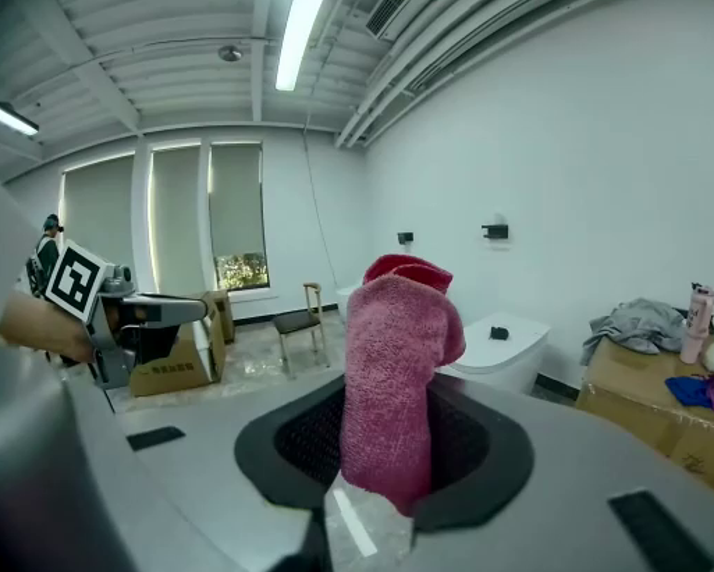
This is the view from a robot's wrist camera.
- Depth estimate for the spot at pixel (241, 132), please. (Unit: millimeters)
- 2403 mm
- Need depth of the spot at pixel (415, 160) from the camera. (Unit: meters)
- 1.910 m
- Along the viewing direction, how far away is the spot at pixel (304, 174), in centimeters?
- 275.9 cm
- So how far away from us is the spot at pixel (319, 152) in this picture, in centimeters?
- 275.6 cm
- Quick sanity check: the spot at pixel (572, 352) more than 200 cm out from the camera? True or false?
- false
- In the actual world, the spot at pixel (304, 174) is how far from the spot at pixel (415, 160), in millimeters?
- 1625 mm
